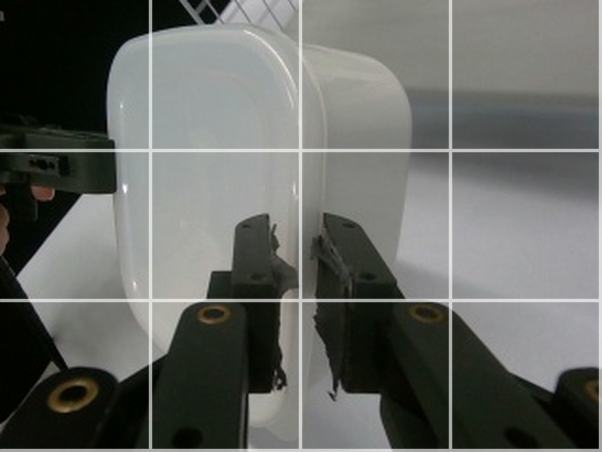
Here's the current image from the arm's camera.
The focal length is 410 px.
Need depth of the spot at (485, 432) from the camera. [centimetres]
It's about 4.8 centimeters away.
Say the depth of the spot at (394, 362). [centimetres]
Around 7.4 centimeters.
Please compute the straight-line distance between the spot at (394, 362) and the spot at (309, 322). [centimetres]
Looks like 3.2 centimeters.
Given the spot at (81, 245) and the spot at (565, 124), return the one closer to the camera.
That's the spot at (565, 124).
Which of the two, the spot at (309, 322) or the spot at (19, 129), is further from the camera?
The spot at (19, 129) is further away.
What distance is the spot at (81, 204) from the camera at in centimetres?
Close to 44.4 centimeters.
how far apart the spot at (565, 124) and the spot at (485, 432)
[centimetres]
Close to 21.9 centimeters.
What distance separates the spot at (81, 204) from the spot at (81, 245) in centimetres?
approx 6.8 centimeters
